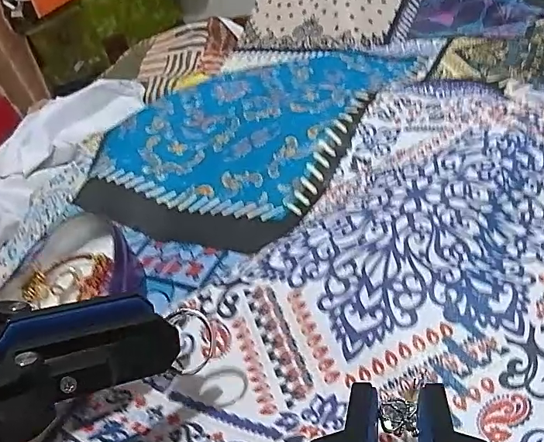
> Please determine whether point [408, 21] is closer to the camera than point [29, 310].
No
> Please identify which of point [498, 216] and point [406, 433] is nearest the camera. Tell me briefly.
Closer: point [406, 433]
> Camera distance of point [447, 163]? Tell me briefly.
Depth: 7.8 in.
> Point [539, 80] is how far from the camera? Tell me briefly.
Depth: 13.6 in.
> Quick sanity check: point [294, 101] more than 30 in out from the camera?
No
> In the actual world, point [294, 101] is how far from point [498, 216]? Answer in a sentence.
They're about 8.8 in apart.
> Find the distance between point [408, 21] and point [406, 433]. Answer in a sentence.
I'd say 22.2 in.
